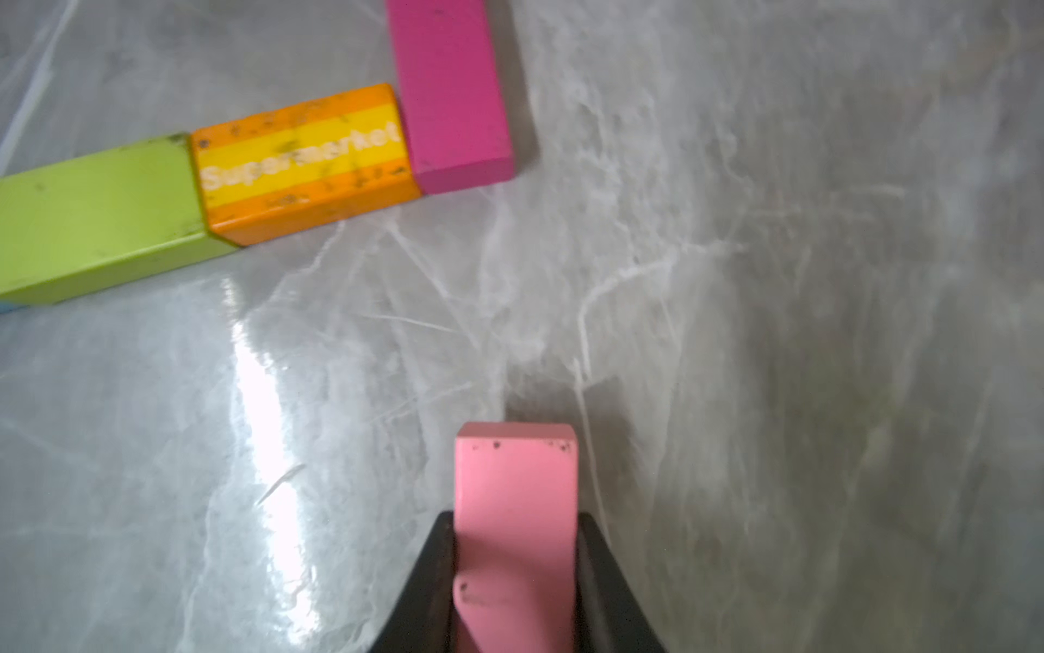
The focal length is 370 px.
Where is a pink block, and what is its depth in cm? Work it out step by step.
Location: (516, 461)
Edge pixels: (456, 537), (576, 539)
Size in the image = sqrt((576 - 456)**2 + (539 - 537)**2) = 120 px
Real size ~ 2.7 cm
Depth = focal length * real size / size in the image = 370 * 2.7 / 120 = 8.3 cm
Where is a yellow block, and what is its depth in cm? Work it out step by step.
Location: (310, 164)
Edge pixels: (201, 193), (404, 140)
Size in the image = sqrt((404 - 201)**2 + (193 - 140)**2) = 210 px
Real size ~ 5.8 cm
Depth = focal length * real size / size in the image = 370 * 5.8 / 210 = 10.2 cm
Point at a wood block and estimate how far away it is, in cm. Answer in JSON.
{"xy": [103, 223], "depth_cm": 9.9}
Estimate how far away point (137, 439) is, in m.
0.11
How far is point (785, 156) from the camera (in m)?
0.12
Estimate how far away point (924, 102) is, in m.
0.13
